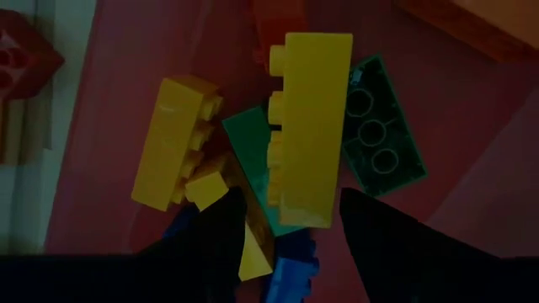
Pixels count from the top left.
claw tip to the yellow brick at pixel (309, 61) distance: 5.5 cm.
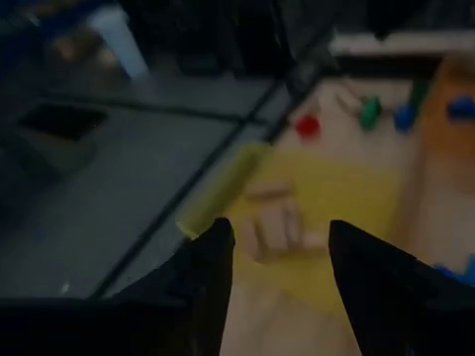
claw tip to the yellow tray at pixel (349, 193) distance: 38.7 cm.
